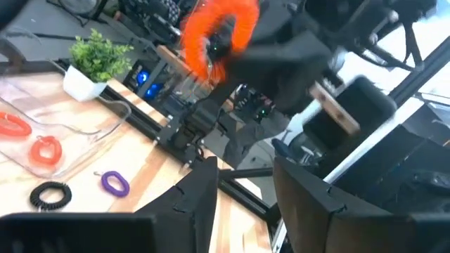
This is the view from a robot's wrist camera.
| object width the purple keychain seen at (x=119, y=193) | 0.040 m. |
| est. distance the purple keychain seen at (x=119, y=193) to the black spring keychain seen at (x=39, y=204) | 0.124 m. |
